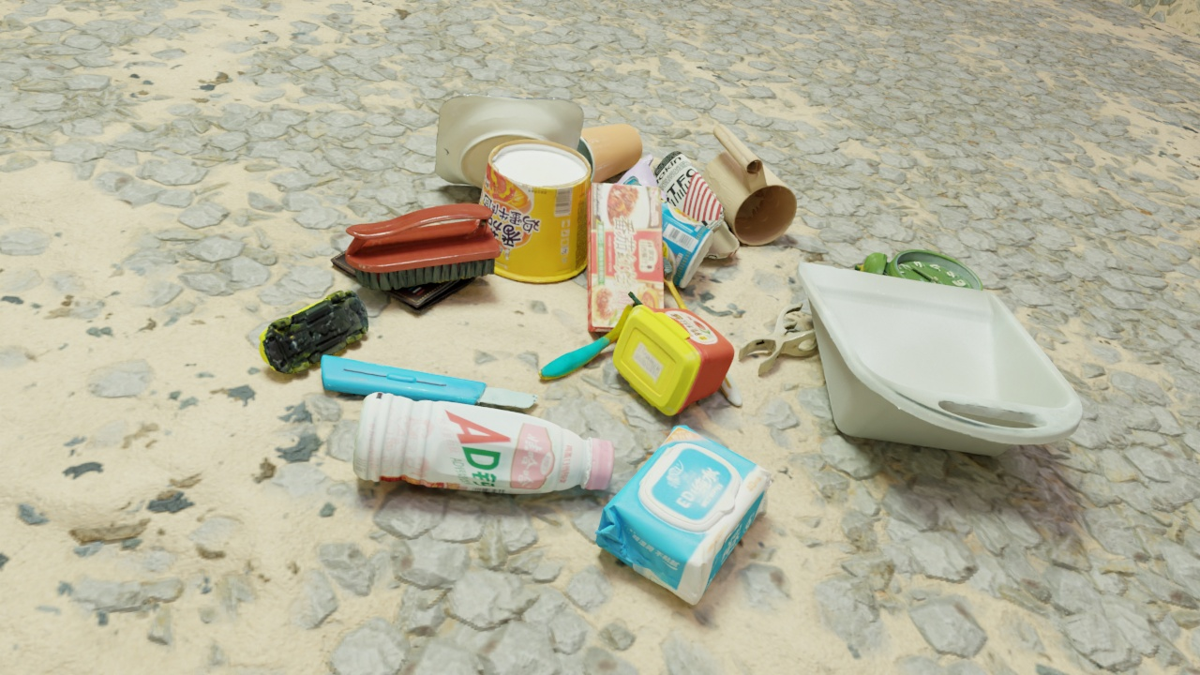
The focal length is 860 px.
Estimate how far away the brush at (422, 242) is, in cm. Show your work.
Opposite edges: (345, 261), (497, 240)
Physical span across the line of sight ~ 15.0 cm
Span in pixels = sqrt((497 - 345)**2 + (261 - 240)**2) = 153 px
Distance from the camera = focal length * physical span / span in pixels = 860 * 15.0 / 153 = 84.3 cm
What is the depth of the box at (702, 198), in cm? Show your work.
Opposite edges: (664, 157), (734, 253)
Physical span across the line of sight ~ 14.3 cm
Span in pixels = sqrt((734 - 664)**2 + (253 - 157)**2) = 119 px
Distance from the camera = focal length * physical span / span in pixels = 860 * 14.3 / 119 = 103.3 cm
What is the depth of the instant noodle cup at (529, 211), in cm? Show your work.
Opposite edges: (535, 140), (535, 283)
Physical span across the line of sight ~ 15.5 cm
Span in pixels = 283 - 140 = 143 px
Distance from the camera = focal length * physical span / span in pixels = 860 * 15.5 / 143 = 93.2 cm
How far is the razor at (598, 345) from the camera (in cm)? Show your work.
Opposite edges: (547, 380), (640, 300)
Physical span across the line of sight ~ 11.7 cm
Span in pixels = sqrt((640 - 547)**2 + (380 - 300)**2) = 123 px
Distance from the camera = focal length * physical span / span in pixels = 860 * 11.7 / 123 = 81.8 cm
